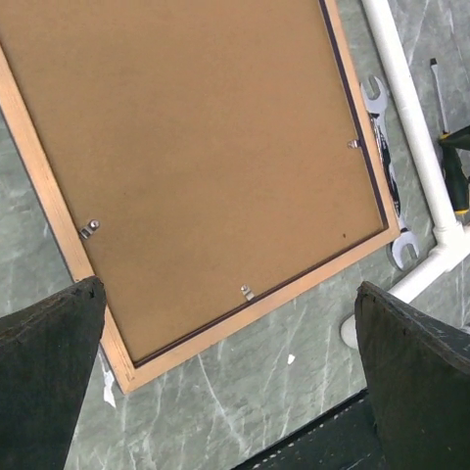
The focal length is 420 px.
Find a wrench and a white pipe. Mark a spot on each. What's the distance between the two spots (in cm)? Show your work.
Wrench: at (376, 103), depth ~ 48.0 cm
White pipe: at (459, 239), depth ~ 51.3 cm
Offset across the image ~ 19.1 cm
Depth offset = 51.3 - 48.0 = 3.3 cm
Straight-line distance = sqrt(offset across the image**2 + depth offset**2) = sqrt(19.1**2 + 3.3**2) = 19.4 cm
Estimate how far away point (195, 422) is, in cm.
37.3
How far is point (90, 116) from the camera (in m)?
0.322
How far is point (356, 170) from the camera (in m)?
0.459
